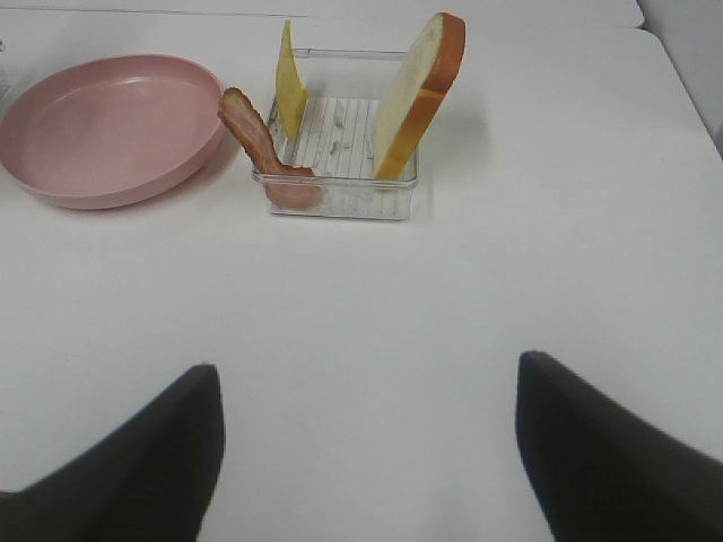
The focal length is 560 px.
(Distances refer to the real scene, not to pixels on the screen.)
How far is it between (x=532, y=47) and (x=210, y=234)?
0.424 meters

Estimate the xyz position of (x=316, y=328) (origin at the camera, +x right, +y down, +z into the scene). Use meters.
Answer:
(-0.033, 0.057, 0.413)

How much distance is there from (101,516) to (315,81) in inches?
21.91

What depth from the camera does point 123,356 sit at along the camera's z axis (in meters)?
0.400

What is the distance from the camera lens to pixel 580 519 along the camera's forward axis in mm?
93

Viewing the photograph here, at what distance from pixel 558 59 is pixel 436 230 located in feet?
0.971

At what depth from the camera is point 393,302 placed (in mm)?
426

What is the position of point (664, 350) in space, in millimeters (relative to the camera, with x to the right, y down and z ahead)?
(212, 70, 398)

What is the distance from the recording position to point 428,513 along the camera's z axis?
331 millimetres

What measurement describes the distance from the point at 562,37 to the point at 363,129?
28.1 cm

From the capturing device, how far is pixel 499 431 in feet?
1.186

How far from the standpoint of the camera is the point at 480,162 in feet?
1.726

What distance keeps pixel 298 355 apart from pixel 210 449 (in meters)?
0.292

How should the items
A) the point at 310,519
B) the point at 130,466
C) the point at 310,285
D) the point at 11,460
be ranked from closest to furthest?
the point at 130,466, the point at 310,519, the point at 11,460, the point at 310,285

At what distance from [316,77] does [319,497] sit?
40.5 cm

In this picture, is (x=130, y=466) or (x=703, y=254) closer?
(x=130, y=466)

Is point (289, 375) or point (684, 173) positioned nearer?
point (289, 375)

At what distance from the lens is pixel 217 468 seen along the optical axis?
0.374 ft

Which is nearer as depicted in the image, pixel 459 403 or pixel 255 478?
pixel 255 478

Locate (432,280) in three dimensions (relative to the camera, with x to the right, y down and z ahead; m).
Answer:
(0.055, 0.023, 0.439)

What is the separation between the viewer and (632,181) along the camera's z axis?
0.507 m

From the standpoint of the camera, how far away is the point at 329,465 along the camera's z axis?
0.349m

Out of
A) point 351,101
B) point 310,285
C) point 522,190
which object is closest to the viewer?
point 310,285
